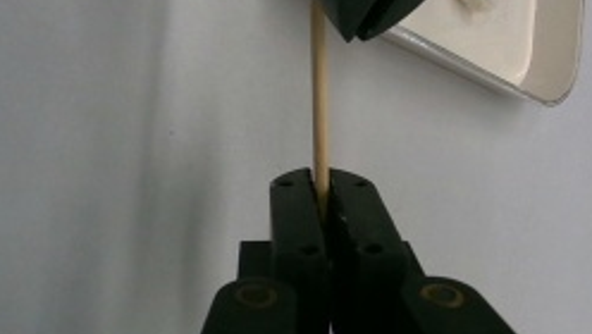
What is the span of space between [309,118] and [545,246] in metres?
0.155

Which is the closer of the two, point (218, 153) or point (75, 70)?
point (75, 70)

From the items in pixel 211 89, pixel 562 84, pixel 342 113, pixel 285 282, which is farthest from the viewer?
pixel 562 84

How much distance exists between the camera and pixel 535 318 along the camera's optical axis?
23.7 centimetres

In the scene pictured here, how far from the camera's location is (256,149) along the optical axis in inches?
5.33

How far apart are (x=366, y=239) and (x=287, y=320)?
19mm

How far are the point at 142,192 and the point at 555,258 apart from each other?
8.26 inches

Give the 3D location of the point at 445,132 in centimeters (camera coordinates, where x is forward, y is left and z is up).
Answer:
(19.1, -5.4, 1.3)

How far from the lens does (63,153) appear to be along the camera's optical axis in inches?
4.08

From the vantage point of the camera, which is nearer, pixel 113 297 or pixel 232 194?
pixel 113 297

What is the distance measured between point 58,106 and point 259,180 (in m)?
0.053

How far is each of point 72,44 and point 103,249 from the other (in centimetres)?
4.3

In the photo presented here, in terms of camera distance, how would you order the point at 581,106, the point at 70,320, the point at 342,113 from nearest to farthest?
the point at 70,320
the point at 342,113
the point at 581,106

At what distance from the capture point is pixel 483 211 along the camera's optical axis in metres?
0.208

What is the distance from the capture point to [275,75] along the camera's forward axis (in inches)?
5.52

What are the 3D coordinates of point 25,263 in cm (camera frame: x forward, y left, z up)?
(9.8, 5.3, -1.9)

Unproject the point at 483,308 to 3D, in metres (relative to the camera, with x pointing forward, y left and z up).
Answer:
(0.062, -0.022, -0.017)

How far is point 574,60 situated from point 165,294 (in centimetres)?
19.0

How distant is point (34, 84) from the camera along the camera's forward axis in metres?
0.100

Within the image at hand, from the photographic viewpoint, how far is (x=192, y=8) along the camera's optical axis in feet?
0.406

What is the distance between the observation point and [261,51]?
13.7 cm

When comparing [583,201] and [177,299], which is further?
[583,201]

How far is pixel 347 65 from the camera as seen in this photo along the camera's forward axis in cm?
15.8
